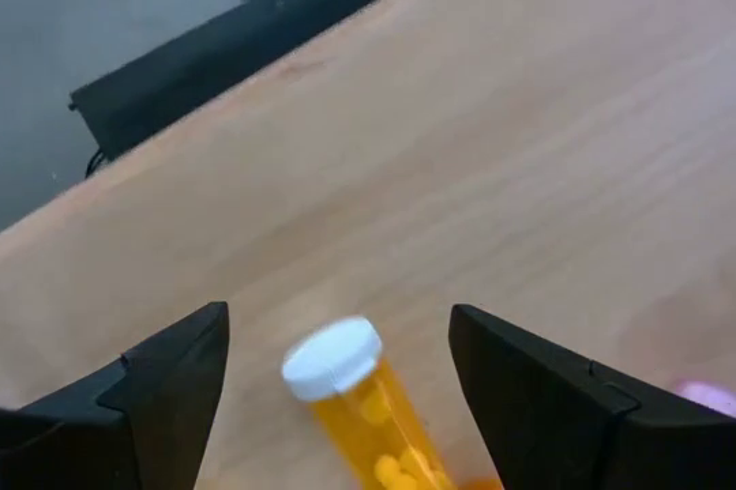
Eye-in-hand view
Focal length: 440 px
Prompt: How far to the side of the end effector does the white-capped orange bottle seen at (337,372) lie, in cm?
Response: Roughly 0.3 cm left.

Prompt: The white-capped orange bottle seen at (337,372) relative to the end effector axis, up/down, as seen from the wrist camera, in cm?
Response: Moving 0.9 cm down aligns it.

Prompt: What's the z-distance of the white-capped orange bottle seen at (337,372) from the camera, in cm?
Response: The camera is 10.6 cm from the white-capped orange bottle seen at (337,372).

